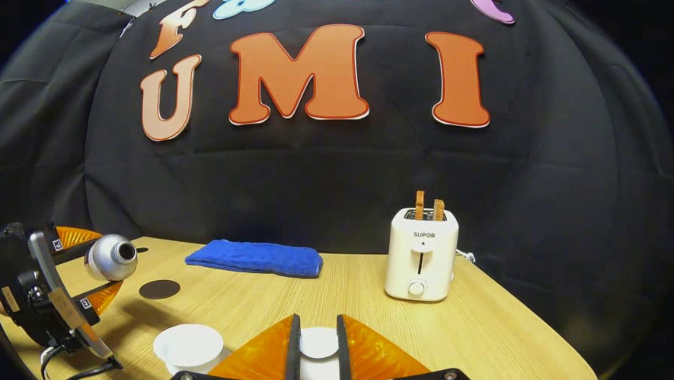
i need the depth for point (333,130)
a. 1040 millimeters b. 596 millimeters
b

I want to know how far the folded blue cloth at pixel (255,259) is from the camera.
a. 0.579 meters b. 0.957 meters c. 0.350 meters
a

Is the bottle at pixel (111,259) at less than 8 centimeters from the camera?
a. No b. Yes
a

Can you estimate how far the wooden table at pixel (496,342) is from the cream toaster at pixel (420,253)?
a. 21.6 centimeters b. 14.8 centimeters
a

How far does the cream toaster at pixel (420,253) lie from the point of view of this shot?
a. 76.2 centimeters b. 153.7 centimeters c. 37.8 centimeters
c

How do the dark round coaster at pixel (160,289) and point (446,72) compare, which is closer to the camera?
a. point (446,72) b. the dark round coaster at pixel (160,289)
b

